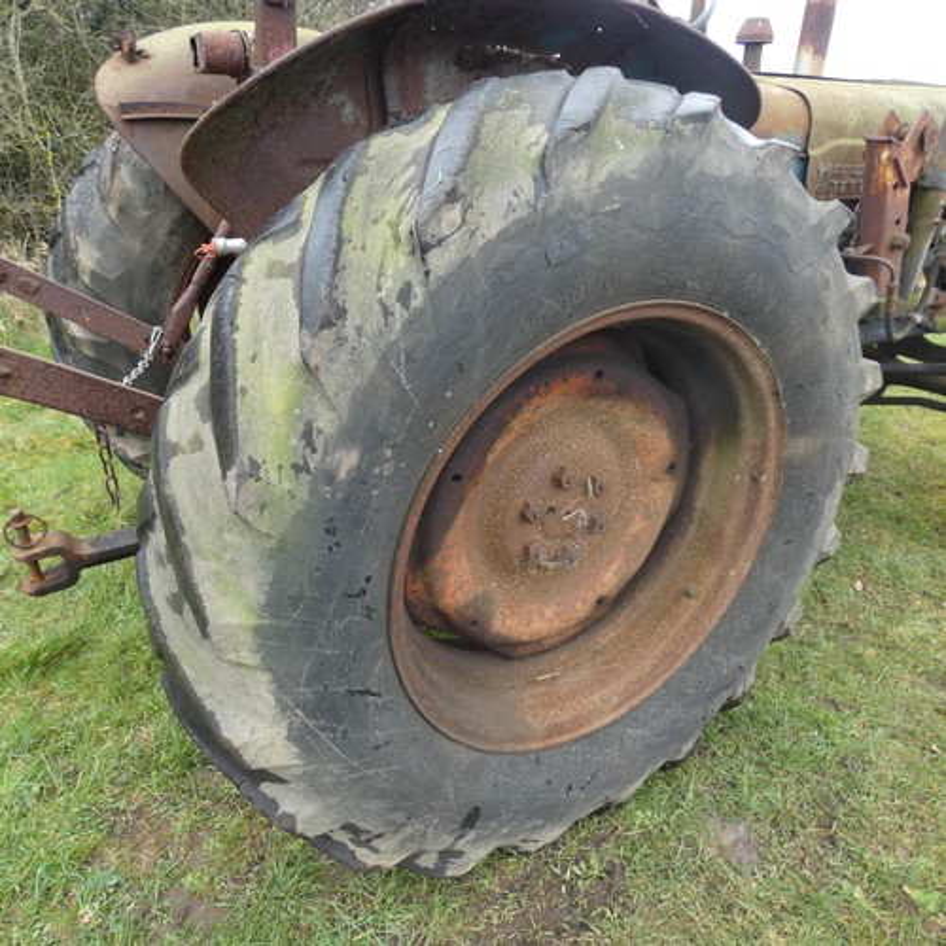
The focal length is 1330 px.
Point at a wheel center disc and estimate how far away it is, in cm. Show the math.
Position in the image: (585, 525)
Edges: (437, 729), (729, 320)
Size in the image = √((729 − 437)² + (729 − 320)²) = 503 px
True size ≈ 75.8 cm
Depth = focal length × true size ÷ size in the image = 1330 × 75.8 ÷ 503 = 200.4 cm
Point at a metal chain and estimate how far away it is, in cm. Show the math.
Position in the image: (103, 428)
Edges: (112, 508), (156, 326)
Size in the image = √((156 − 112)² + (508 − 326)²) = 187 px
True size ≈ 38.0 cm
Depth = focal length × true size ÷ size in the image = 1330 × 38.0 ÷ 187 = 270.3 cm
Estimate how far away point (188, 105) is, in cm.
226.2
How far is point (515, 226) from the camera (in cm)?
161.2
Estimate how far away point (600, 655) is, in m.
2.098
